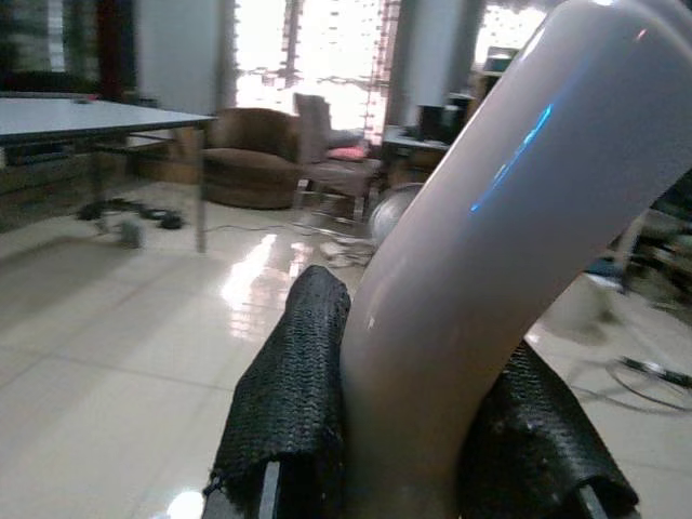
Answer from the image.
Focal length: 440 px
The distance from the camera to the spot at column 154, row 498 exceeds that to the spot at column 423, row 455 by 0.80 meters.
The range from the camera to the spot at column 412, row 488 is 0.06 meters.
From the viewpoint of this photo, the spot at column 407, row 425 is 0.06 meters away.
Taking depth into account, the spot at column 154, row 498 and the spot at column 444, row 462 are 1.00 meters apart.
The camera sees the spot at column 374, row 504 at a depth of 0.07 meters.
